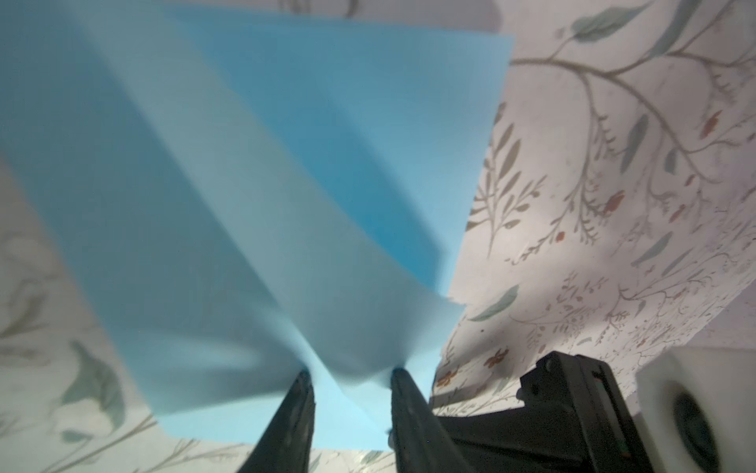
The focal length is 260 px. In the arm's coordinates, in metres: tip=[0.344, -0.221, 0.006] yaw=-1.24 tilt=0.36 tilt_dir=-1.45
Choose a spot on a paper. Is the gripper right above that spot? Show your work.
Paper: at (214, 329)
Going straight down, the gripper lands at: (347, 371)
Offset right in the picture: about -0.037 m
Offset up in the picture: about 0.035 m
Picture right, in the arm's axes = (cos(yaw), sin(yaw)) = (cos(-1.24), sin(-1.24)) = (0.325, -0.946)
Picture up, in the arm's axes = (-sin(yaw), cos(yaw)) = (0.946, 0.325)
Move = offset right * picture right + offset up * picture up = -0.037 * (0.325, -0.946) + 0.035 * (0.946, 0.325) = (0.021, 0.046) m
New position = tip + move = (0.344, -0.221) + (0.021, 0.046) = (0.365, -0.175) m
Length of the move = sqrt(0.021^2 + 0.046^2) = 0.051 m
Lined up (within 0.02 m)? 0.051 >= 0.02, so no
